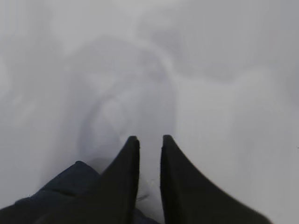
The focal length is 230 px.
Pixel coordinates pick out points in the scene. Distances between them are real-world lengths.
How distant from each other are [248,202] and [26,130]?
25.0cm

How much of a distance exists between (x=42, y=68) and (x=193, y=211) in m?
0.28

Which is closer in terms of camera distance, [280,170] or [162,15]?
[280,170]

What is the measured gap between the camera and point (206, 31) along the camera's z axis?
0.22 m

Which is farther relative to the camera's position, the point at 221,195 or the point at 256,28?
the point at 256,28

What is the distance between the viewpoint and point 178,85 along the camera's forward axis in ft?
0.73

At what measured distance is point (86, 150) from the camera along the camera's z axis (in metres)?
0.24

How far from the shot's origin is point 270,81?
0.649 feet

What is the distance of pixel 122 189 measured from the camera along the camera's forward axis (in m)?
0.07

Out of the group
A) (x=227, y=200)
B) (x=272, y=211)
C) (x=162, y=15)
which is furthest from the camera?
(x=162, y=15)

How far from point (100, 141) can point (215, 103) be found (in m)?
0.12

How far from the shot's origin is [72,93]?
0.26 meters

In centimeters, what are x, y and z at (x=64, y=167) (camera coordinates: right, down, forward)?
(-9.3, 7.0, 25.1)

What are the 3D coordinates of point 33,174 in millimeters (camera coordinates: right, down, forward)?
(-133, 81, 264)

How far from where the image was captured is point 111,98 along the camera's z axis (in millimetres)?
246

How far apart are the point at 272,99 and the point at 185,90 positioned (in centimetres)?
7.4

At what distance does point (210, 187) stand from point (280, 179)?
0.14 metres

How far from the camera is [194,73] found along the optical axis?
22.0 cm

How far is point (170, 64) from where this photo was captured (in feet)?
0.75

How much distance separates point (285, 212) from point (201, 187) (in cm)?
15.0

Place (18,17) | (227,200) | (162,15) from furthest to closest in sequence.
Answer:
(18,17), (162,15), (227,200)

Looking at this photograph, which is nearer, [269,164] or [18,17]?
[269,164]

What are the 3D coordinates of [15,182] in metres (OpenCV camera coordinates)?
(-0.158, 0.093, 0.271)
